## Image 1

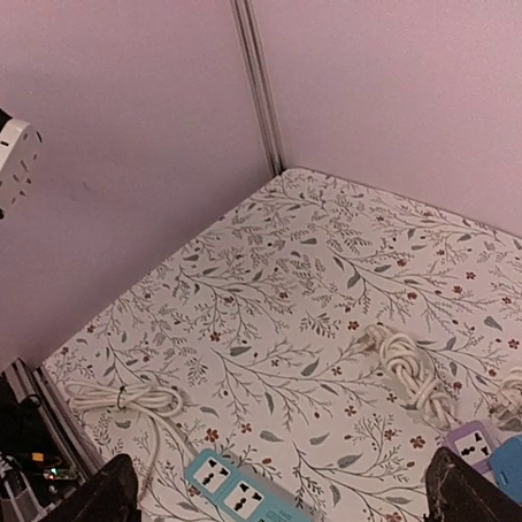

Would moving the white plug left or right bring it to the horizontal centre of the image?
right
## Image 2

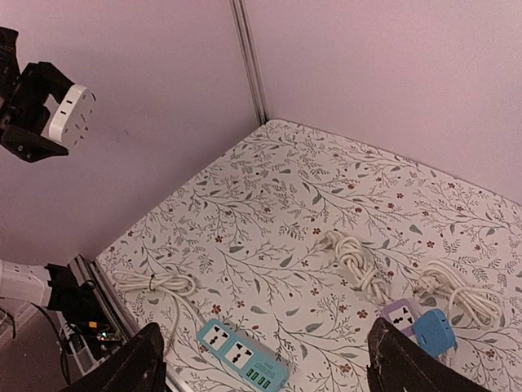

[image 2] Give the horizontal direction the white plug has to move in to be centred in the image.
right
